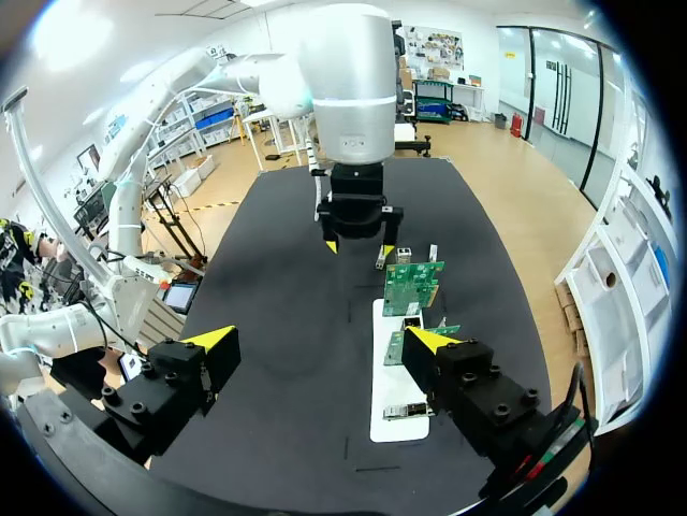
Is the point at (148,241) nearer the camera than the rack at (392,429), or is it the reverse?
rack at (392,429)
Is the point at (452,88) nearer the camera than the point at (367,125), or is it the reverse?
point at (367,125)
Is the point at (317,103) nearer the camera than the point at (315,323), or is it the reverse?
point at (317,103)
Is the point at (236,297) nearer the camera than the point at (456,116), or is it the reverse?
point at (236,297)
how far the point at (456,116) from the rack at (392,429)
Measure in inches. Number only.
174.1
